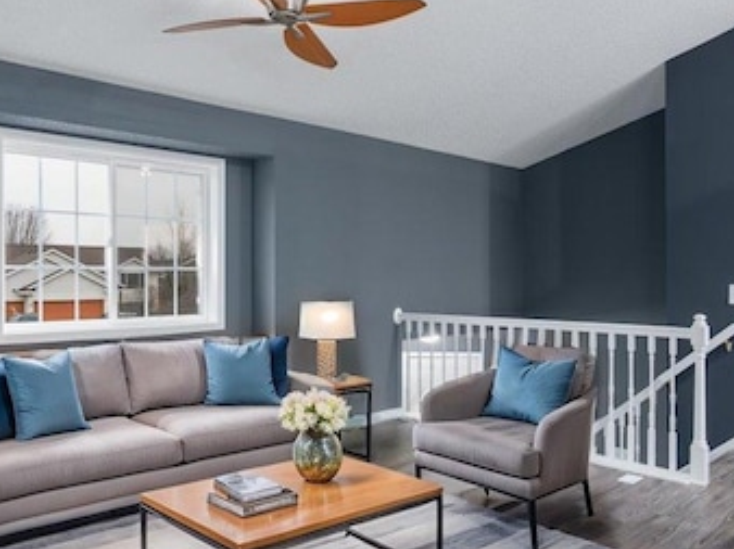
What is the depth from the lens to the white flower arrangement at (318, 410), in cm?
293.2
